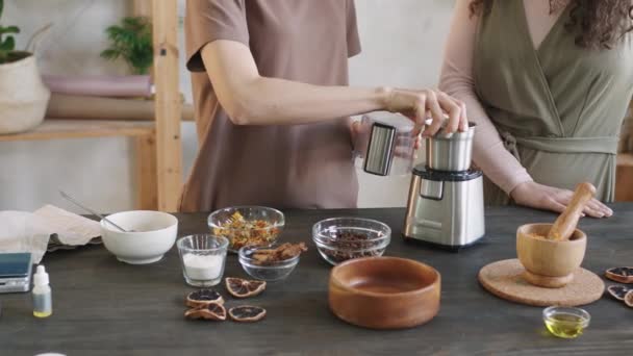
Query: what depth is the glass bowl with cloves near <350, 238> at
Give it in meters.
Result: 2.019 m
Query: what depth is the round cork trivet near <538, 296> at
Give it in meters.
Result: 1.857 m
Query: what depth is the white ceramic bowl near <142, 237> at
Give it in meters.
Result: 1.948 m
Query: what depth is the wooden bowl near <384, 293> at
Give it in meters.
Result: 1.825 m
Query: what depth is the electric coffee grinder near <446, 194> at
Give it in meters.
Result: 2.060 m
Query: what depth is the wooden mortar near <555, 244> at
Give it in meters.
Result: 1.862 m
